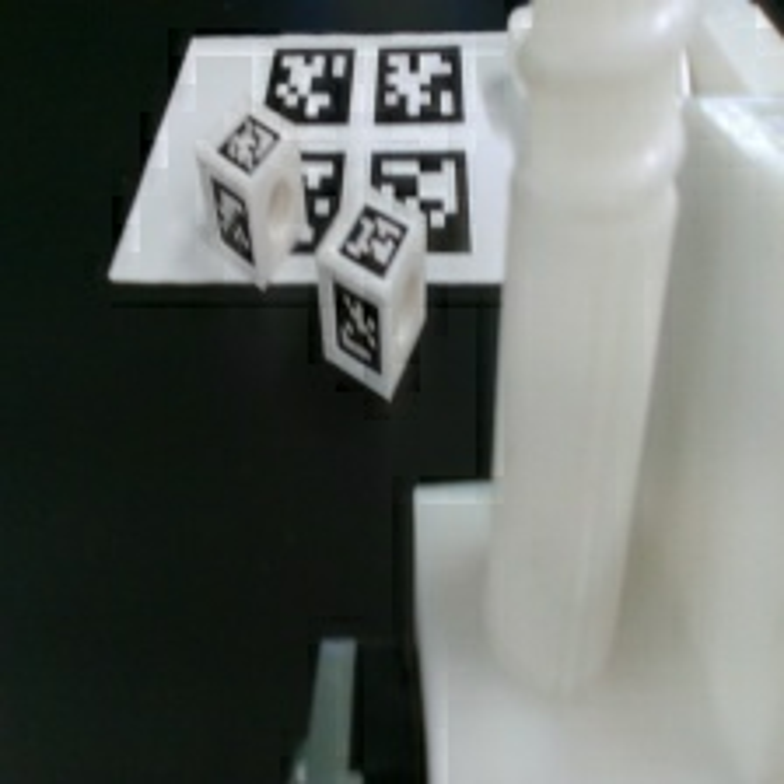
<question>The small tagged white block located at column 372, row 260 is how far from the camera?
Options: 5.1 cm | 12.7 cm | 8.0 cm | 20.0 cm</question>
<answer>20.0 cm</answer>
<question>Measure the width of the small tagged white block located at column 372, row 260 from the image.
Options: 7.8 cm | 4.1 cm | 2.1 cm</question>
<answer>4.1 cm</answer>
